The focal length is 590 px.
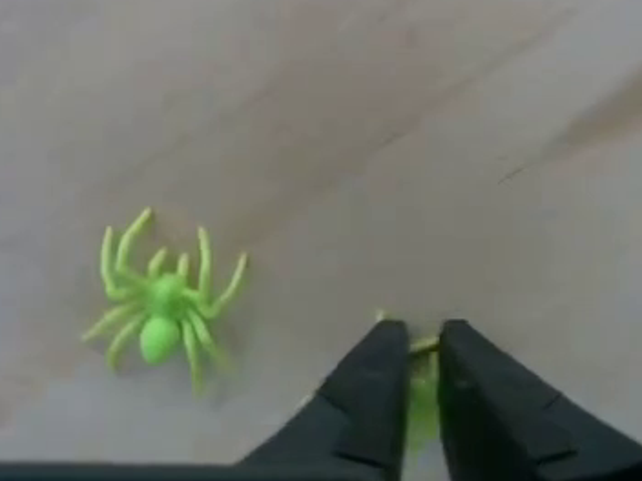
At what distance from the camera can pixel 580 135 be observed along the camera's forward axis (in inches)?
3.75

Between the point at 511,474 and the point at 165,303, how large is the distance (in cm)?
6.7

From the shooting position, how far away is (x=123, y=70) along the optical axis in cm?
9.7

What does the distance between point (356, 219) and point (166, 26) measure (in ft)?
0.14

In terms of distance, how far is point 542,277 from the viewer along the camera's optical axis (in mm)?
102

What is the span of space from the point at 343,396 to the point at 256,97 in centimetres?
5.0

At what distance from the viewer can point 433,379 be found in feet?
0.35

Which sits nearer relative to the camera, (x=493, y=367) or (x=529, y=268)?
(x=493, y=367)

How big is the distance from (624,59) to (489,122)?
2.4cm

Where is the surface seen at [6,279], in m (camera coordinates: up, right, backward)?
(-0.007, -0.055, -0.108)

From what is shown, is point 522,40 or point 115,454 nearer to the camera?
point 522,40

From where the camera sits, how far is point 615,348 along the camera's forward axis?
0.345ft

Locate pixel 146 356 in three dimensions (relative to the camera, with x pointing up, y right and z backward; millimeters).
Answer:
(-21, -31, -107)

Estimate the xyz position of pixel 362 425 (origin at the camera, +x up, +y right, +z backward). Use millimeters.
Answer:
(-21, 5, -66)

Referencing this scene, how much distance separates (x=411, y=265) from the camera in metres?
0.10

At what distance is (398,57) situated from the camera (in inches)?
3.69

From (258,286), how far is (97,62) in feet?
0.15

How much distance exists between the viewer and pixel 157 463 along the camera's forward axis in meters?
0.12

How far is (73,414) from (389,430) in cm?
7.5

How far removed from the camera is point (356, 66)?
95 mm

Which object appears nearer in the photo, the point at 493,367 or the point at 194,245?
the point at 493,367
